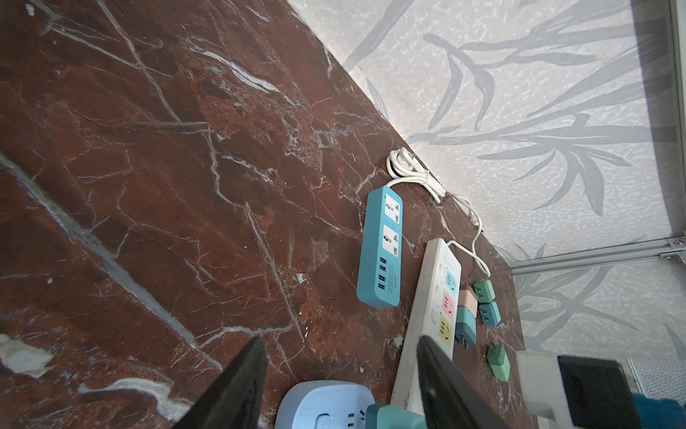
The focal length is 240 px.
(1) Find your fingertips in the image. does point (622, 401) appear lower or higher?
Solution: lower
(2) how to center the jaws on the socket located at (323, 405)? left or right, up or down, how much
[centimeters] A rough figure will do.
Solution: 1 centimeter to the left and 14 centimeters down
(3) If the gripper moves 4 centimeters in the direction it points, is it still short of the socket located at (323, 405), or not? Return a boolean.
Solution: true
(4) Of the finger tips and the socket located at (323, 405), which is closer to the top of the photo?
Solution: the finger tips
